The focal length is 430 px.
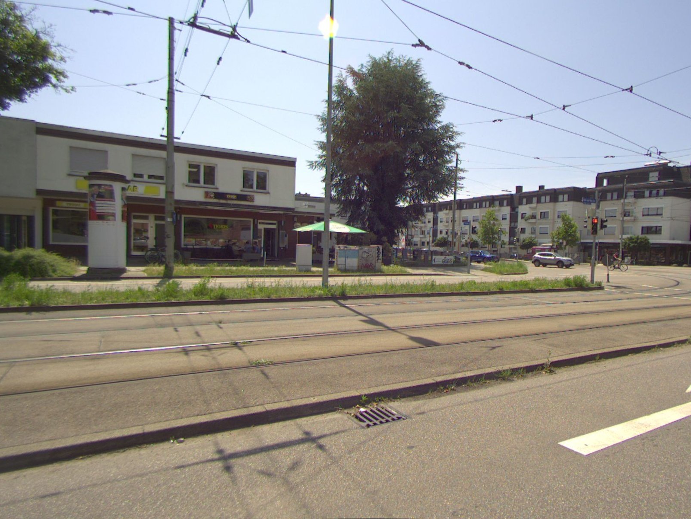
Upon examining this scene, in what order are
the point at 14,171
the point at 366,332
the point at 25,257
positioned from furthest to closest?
the point at 14,171 > the point at 25,257 > the point at 366,332

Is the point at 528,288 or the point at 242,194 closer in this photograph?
the point at 528,288

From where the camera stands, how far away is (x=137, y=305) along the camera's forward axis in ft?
31.2

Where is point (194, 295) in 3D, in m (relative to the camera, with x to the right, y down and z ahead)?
(-3.55, 0.82, 10.31)

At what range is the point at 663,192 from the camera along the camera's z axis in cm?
6111

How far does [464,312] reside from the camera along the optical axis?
9660 millimetres

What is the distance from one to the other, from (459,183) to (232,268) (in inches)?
1024

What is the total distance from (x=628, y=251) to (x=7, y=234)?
7621 centimetres

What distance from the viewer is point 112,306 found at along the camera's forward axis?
915 centimetres

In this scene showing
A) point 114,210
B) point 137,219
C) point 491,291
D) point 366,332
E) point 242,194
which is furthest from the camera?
point 137,219

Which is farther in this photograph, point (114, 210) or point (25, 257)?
point (114, 210)

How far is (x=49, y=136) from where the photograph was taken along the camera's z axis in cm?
2336

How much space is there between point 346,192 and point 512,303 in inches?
1130

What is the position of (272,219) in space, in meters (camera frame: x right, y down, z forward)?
(-5.32, -2.84, 31.97)

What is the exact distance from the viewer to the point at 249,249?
25.2 metres

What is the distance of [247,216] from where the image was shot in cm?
3007

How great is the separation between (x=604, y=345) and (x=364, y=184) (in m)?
32.6

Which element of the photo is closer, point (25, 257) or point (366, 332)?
point (366, 332)

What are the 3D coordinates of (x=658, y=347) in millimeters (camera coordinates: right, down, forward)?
(5293, 1422, 6818)

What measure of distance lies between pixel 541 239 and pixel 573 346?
77.1 meters

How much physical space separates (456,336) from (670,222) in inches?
2855

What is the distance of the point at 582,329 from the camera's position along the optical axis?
793 cm

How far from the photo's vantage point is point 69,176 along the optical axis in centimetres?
2381
